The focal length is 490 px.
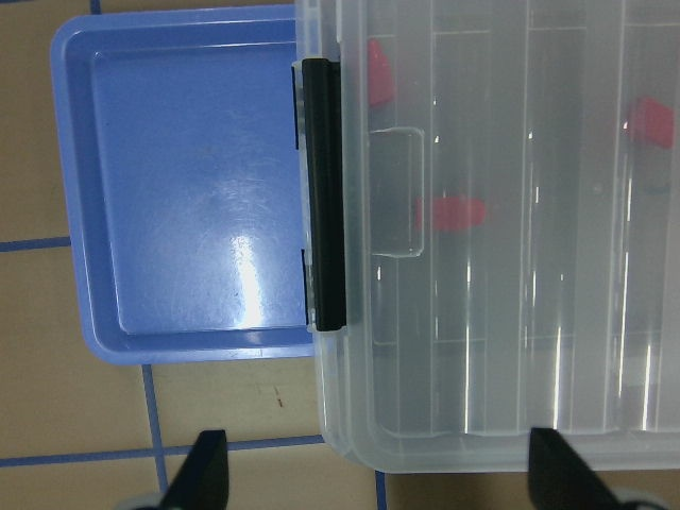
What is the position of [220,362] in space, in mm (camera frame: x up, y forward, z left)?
(-115, 519, 131)

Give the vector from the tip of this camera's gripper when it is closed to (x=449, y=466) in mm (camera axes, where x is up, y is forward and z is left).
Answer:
(-92, 188, -63)

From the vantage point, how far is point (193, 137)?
487 mm

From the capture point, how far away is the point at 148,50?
475 mm

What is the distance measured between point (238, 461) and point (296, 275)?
217 mm

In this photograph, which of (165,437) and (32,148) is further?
(165,437)

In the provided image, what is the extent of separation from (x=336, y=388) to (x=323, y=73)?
0.212 meters

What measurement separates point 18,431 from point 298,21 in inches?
20.40

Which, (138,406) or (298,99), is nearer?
(298,99)

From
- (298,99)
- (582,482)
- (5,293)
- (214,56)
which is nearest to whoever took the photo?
(582,482)

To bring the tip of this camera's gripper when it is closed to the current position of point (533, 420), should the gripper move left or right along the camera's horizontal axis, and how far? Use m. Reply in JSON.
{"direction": "right", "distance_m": 0.131}

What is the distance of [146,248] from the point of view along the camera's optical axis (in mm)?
503

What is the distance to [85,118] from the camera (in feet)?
1.562

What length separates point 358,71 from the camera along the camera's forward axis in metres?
0.318

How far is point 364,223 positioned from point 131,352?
0.304 metres

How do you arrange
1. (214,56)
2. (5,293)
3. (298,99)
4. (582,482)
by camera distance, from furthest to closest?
(5,293) > (214,56) > (298,99) > (582,482)

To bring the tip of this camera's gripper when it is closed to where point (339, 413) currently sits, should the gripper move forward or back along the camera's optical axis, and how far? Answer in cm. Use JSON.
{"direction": "forward", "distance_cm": 18.7}

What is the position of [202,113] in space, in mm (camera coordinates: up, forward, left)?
(139, 484, 140)

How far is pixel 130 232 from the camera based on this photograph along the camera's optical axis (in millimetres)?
500

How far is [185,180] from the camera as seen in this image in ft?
1.617

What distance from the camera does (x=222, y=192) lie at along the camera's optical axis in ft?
1.624

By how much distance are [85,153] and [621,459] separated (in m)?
0.529

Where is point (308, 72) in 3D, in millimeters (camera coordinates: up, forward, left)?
(115, 312, 23)

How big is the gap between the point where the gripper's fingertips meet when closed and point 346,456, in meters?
0.207

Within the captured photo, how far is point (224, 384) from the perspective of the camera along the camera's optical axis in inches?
20.60

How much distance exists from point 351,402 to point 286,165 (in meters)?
0.249
